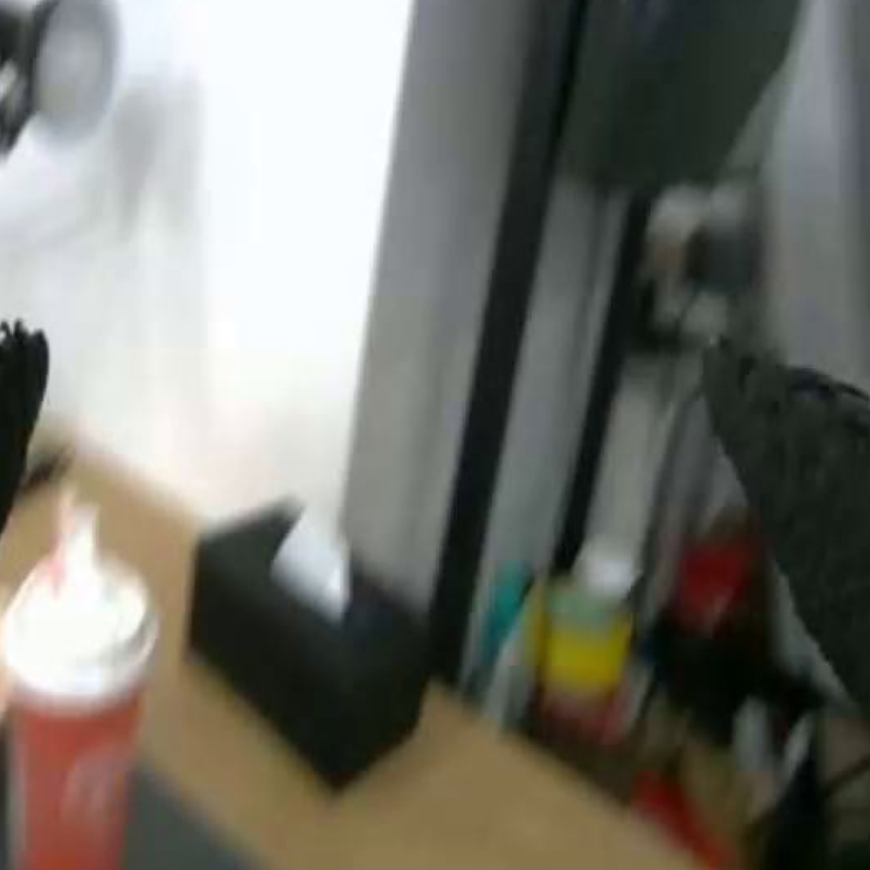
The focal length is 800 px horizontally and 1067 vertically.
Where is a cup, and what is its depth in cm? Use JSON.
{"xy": [75, 725], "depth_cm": 43.6}
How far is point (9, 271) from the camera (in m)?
1.185
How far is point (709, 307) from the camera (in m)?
2.112
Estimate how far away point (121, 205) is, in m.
1.026
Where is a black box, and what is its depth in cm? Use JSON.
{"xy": [314, 666], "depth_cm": 66.6}
